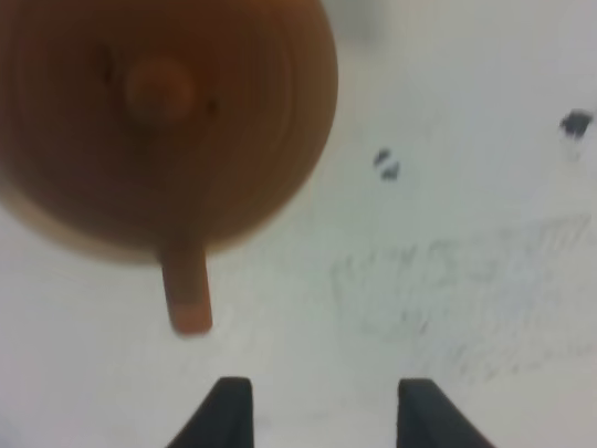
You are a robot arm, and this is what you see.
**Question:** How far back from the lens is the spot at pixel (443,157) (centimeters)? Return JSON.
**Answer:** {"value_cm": 23.1}

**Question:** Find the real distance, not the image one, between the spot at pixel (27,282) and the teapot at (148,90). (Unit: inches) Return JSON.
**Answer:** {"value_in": 4.0}

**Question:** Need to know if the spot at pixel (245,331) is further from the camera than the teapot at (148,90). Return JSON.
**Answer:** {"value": true}

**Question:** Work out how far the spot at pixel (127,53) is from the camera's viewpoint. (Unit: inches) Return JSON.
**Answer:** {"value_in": 5.4}

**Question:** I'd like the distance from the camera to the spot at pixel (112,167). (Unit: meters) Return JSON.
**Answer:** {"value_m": 0.145}

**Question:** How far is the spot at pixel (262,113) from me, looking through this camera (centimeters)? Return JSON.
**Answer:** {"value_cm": 14.8}

